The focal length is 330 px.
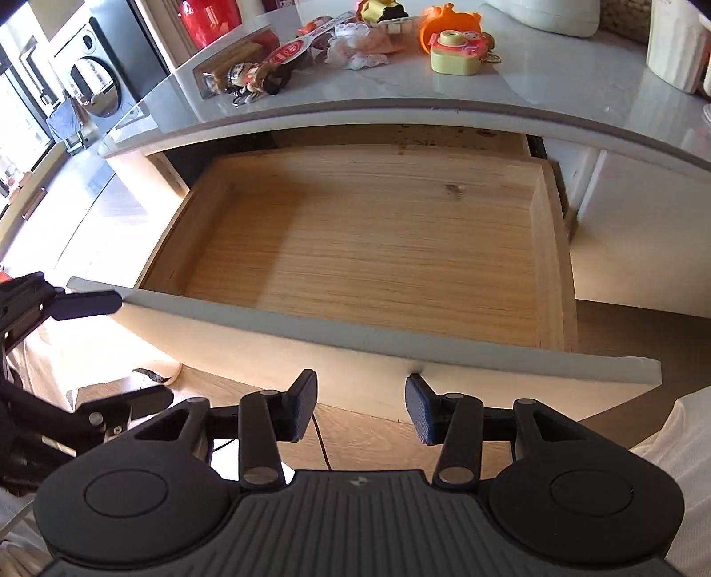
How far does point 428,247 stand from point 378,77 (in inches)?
7.05

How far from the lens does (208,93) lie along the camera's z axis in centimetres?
27.4

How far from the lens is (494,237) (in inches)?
12.78

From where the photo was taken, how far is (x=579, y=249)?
0.905 ft

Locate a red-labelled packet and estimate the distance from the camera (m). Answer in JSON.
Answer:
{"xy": [289, 53], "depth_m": 0.239}

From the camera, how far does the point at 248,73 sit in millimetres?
236

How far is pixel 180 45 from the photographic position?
1.127m

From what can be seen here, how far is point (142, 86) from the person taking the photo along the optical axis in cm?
131.9

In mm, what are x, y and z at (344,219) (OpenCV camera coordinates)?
(-15, -91, 377)

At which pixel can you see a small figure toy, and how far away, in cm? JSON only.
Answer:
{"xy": [242, 82], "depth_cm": 24.2}

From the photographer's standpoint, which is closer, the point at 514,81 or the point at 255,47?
the point at 514,81

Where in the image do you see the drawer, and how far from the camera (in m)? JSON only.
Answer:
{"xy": [355, 248], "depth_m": 0.354}

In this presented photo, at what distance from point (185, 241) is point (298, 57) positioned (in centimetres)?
25.5

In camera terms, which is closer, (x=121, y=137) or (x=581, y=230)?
(x=581, y=230)

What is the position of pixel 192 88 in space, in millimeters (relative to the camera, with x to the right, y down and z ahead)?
(-213, -272, 325)

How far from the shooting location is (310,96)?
0.717 ft

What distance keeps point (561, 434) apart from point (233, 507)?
0.251 ft

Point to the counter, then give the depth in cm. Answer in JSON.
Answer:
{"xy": [400, 107], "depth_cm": 20.3}

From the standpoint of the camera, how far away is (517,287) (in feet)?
0.976

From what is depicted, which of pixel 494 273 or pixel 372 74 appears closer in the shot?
pixel 372 74

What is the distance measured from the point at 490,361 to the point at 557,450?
0.062 metres
